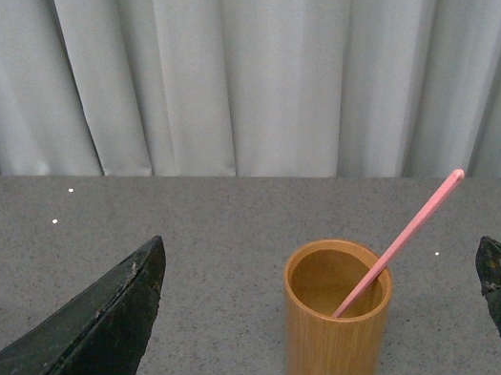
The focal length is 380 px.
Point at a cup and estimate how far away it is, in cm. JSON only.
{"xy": [331, 351], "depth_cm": 26.6}
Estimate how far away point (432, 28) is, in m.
0.564
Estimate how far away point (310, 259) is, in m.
0.316
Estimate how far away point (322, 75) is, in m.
0.552
